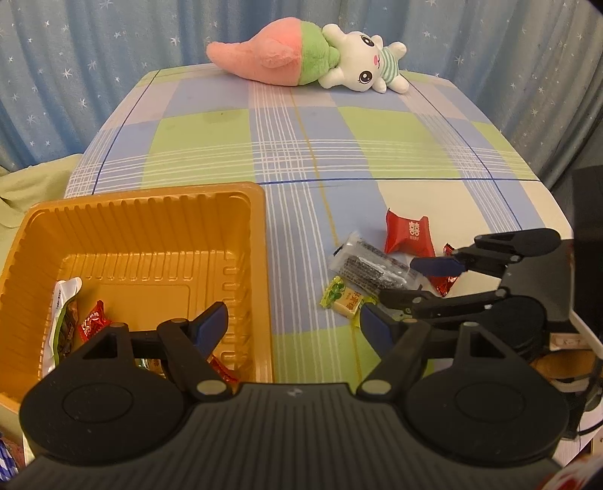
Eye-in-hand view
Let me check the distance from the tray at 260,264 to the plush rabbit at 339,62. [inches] about 16.7 inches
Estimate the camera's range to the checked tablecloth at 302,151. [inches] about 14.2 inches
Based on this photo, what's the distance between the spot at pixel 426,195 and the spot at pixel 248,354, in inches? about 11.3 inches
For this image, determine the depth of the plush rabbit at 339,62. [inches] about 16.9 inches
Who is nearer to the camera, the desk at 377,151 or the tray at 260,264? the tray
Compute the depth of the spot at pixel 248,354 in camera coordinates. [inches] about 6.7 inches
